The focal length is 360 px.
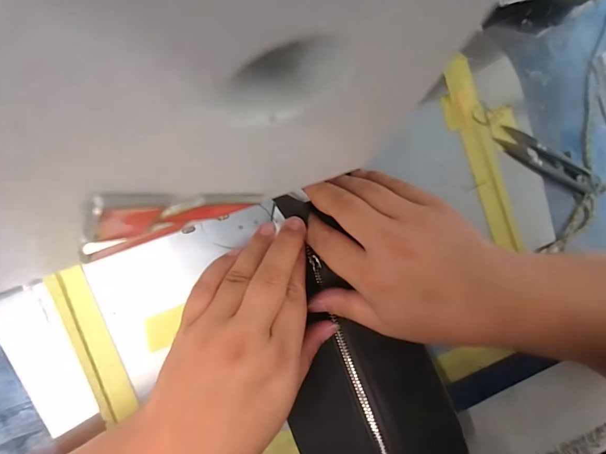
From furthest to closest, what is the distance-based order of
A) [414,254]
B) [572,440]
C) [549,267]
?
[572,440], [549,267], [414,254]

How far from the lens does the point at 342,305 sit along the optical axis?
0.26 metres

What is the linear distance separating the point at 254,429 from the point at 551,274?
0.22 metres

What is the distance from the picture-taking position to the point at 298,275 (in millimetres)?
238

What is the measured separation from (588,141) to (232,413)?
0.38m

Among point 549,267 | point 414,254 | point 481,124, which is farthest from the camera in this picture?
point 481,124

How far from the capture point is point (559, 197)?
12.25 inches

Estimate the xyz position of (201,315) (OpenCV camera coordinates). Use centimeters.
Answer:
(-6.2, 5.5, 22.2)

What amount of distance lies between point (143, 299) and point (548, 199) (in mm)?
346

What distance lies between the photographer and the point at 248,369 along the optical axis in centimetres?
20.4

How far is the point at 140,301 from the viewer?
0.27 metres

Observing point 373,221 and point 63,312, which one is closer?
point 373,221

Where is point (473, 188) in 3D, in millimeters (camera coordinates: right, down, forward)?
(146, -32, 298)

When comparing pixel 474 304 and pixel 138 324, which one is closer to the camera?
pixel 474 304

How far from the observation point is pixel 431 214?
227 millimetres

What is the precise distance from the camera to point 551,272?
24.2 centimetres

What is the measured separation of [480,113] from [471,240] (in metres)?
0.13

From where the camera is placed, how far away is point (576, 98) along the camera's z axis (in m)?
0.32

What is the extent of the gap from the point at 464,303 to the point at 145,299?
0.723 feet

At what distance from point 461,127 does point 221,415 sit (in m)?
0.28

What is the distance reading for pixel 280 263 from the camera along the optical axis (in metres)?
0.22

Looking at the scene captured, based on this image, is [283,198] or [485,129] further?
[485,129]

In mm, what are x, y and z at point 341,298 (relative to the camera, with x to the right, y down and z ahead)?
(28, 53, 261)
